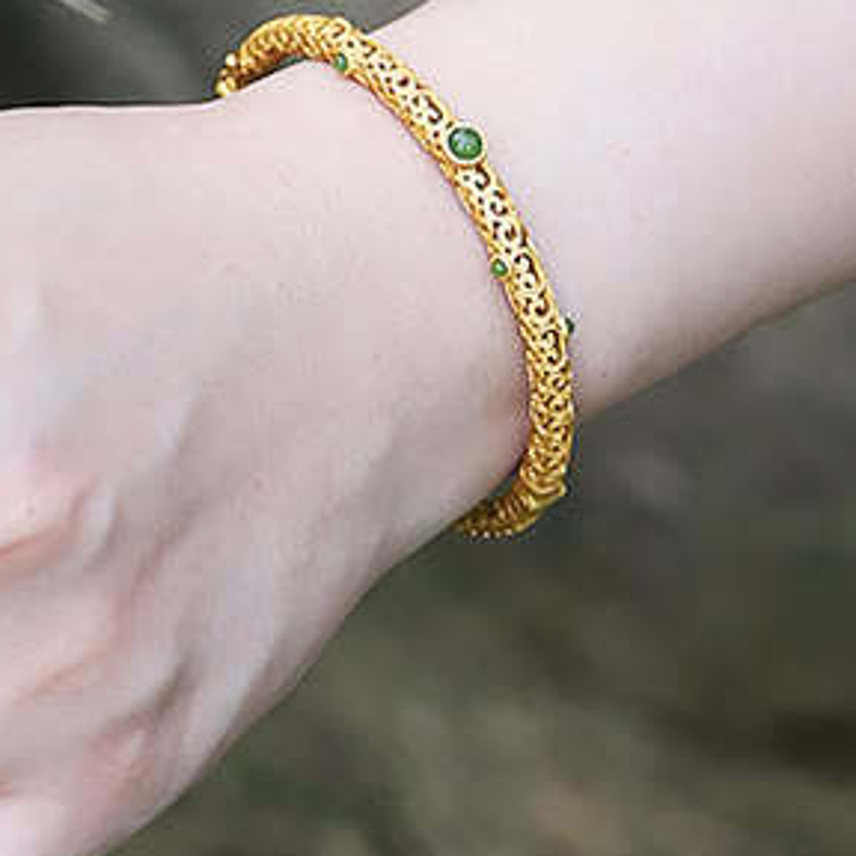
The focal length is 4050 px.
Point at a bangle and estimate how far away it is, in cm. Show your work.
Pixel: (488, 218)
Endpoints: (334, 16), (566, 485)
Size in the image = sqrt((566 - 334)^2 + (485 - 16)^2) = 523 px
Physical size ≈ 6.0 cm
Depth = focal length * physical size / size in the image = 4050 * 6.0 / 523 = 46.5 cm
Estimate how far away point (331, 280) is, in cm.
45.4
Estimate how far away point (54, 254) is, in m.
0.43
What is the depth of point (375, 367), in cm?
45.6
